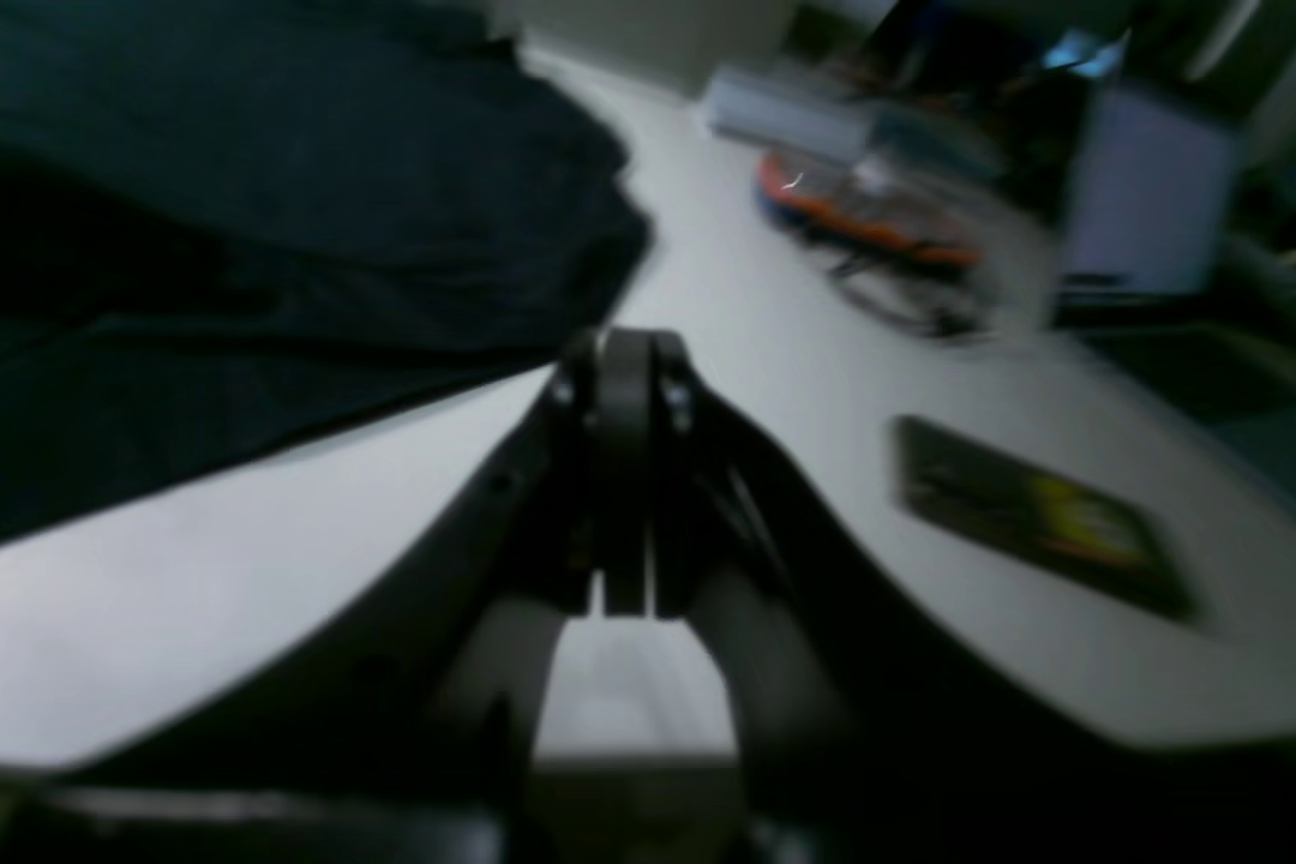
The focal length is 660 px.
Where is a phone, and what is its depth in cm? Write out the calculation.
Location: (1036, 510)
Edges: (899, 460), (1181, 574)
Span in the image = sqrt((1181 - 899)**2 + (574 - 460)**2) = 304 px
Real span ~ 16.1 cm
Distance from the camera = focal length * real span / span in the image = 660 * 16.1 / 304 = 35.0 cm
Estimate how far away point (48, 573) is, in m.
0.188
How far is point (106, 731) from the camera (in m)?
0.164
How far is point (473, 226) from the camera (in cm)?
40.7
